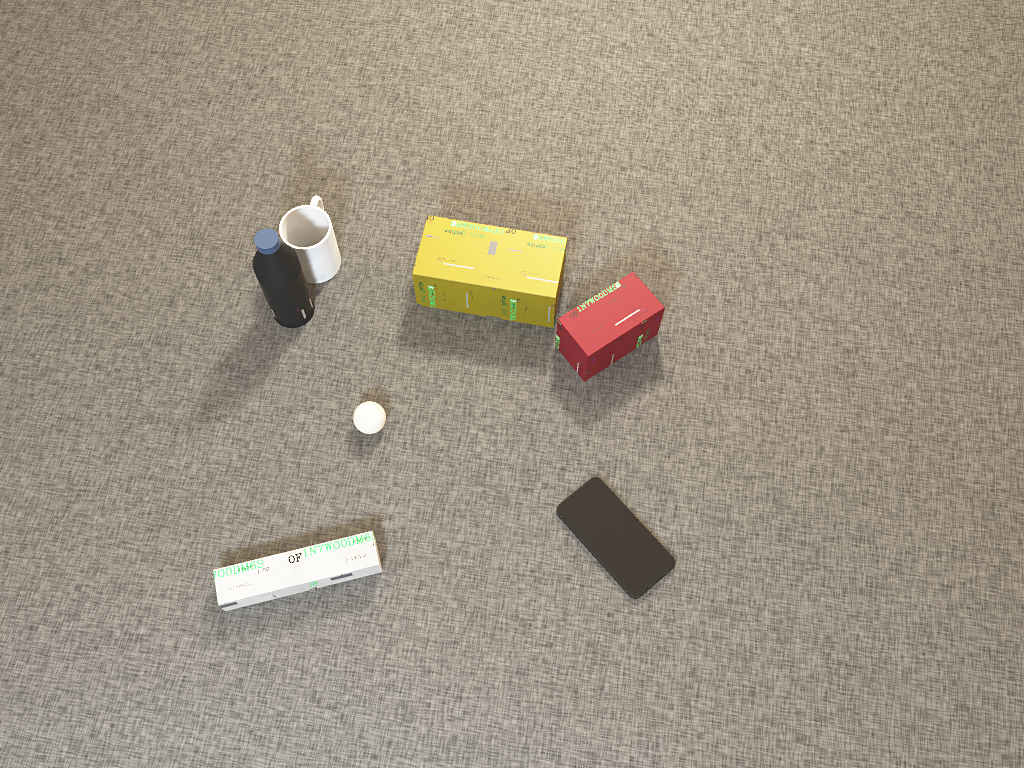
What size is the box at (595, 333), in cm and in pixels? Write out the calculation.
Real size ≈ 14.5 cm
Opposite edges: (563, 355), (654, 296)
Size in pixels = √((654 - 563)² + (355 - 296)²) = 108 px
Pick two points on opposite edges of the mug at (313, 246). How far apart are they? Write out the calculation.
Real size ≈ 10.9 cm
Opposite edges: (296, 207), (328, 279)
Size in pixels = √((328 - 296)² + (279 - 207)²) = 79 px
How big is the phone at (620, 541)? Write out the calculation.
Real size ≈ 15.4 cm
Opposite edges: (575, 491), (656, 582)
Size in pixels = √((656 - 575)² + (582 - 491)²) = 122 px
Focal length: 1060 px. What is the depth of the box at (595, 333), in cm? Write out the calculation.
Distance from the camera = focal length · real size / size in pixels = 1060 · 14.5 / 108 = 142.3 cm
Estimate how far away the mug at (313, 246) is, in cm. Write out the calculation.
Distance from the camera = focal length · real size / size in pixels = 1060 · 10.9 / 79 = 146.3 cm
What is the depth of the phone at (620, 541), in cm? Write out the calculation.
Distance from the camera = focal length · real size / size in pixels = 1060 · 15.4 / 122 = 133.8 cm
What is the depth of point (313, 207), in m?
1.447
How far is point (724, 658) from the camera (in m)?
1.286
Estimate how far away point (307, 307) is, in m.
1.450
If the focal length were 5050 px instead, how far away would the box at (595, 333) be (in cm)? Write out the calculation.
Distance from the camera = focal length · real size / size in pixels = 5050 · 14.5 / 108 = 678.0 cm
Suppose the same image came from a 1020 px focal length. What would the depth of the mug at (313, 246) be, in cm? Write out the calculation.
Distance from the camera = focal length · real size / size in pixels = 1020 · 10.9 / 79 = 140.7 cm
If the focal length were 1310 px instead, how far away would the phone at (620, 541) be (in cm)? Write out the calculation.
Distance from the camera = focal length · real size / size in pixels = 1310 · 15.4 / 122 = 165.4 cm
